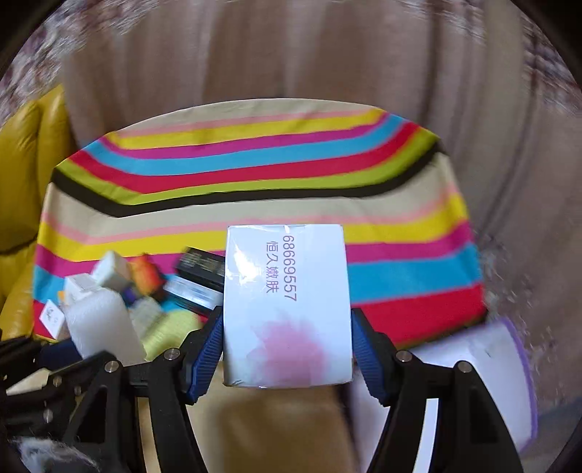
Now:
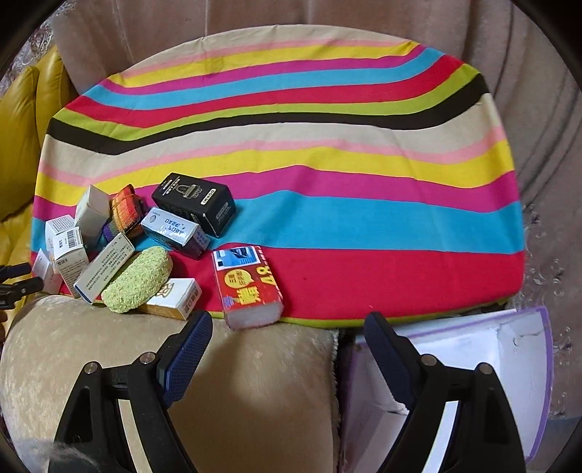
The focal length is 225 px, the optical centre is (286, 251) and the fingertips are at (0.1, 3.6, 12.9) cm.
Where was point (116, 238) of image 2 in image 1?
[144, 300]
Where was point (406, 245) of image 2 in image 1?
[379, 297]
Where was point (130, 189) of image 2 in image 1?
[147, 257]
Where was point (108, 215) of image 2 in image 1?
[129, 279]
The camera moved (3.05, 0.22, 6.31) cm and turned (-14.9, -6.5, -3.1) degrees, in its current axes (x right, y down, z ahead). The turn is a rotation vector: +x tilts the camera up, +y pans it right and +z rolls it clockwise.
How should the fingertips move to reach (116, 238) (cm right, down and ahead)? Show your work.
Same point in image 1: (144, 300)
Lens distortion: too large to triangulate
Depth ≈ 16.9 cm
Right of the camera ≈ -16.3 cm
Down from the camera ≈ -1.3 cm
From the fingertips = (right, down, depth) − fingertips = (-16.3, -1.3, 16.9) − (0.1, 3.6, 12.9) = (-16.4, -4.9, 4.0) cm
Is that point where the fingertips would close? no
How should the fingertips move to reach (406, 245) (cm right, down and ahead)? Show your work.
Same point in image 1: (379, 297)
Lens distortion: too large to triangulate
Depth ≈ 20.0 cm
Right of the camera ≈ 11.8 cm
Down from the camera ≈ -0.6 cm
From the fingertips = (right, down, depth) − fingertips = (11.8, -0.6, 20.0) − (0.1, 3.6, 12.9) = (11.7, -4.2, 7.1) cm
Is that point where the fingertips would close? no
